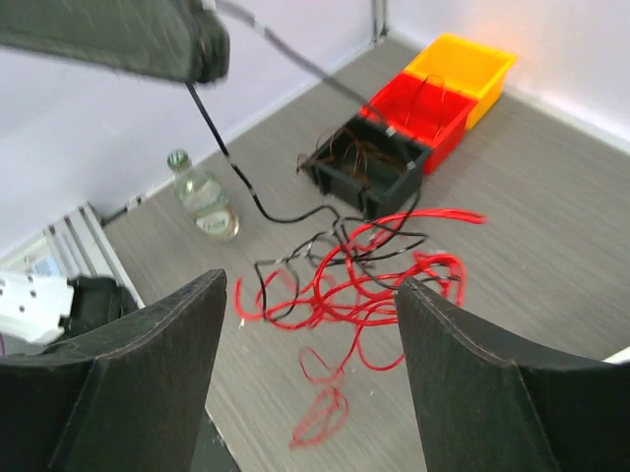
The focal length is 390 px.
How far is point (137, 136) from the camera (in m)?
0.69
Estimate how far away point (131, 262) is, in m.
0.62
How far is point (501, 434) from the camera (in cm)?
6.8
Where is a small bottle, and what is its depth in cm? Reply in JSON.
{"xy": [200, 192], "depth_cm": 52.6}
